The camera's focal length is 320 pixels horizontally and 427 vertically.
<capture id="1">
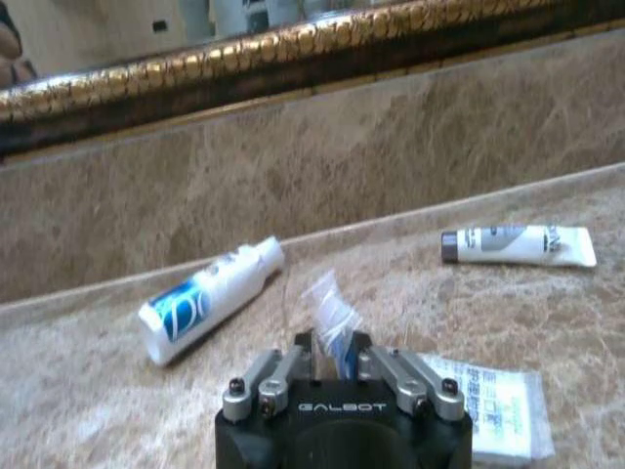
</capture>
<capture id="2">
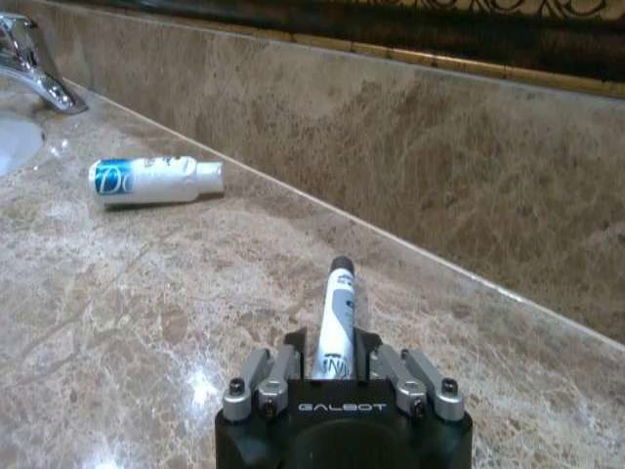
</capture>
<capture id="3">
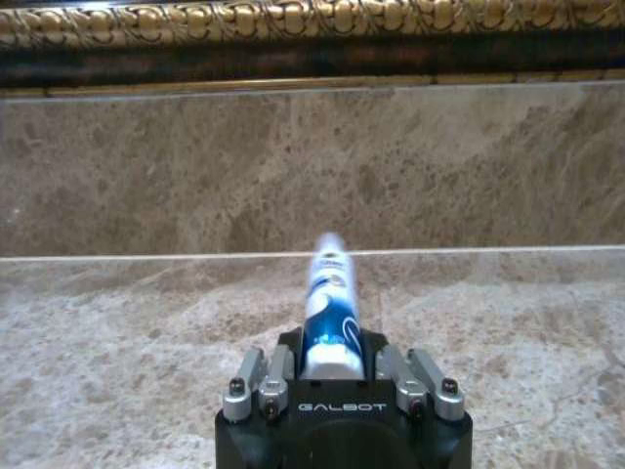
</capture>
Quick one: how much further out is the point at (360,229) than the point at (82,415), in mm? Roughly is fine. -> 113
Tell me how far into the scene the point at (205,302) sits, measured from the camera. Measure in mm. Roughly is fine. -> 278
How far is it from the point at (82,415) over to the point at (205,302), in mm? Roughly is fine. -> 103
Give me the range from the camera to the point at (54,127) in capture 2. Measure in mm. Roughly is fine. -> 547
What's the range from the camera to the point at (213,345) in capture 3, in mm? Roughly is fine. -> 241
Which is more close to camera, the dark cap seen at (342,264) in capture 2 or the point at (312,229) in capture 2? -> dark cap seen at (342,264) in capture 2
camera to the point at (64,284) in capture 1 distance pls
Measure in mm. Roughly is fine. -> 379
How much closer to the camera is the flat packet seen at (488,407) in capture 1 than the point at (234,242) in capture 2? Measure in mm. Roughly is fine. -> 150
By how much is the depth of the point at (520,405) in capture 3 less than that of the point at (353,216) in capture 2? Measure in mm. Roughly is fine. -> 137
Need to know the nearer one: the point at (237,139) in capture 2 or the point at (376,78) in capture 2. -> point at (376,78) in capture 2
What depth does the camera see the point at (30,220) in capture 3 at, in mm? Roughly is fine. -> 317
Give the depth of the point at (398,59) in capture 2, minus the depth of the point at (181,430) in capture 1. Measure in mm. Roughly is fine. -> 53
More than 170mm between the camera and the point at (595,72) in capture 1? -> Yes
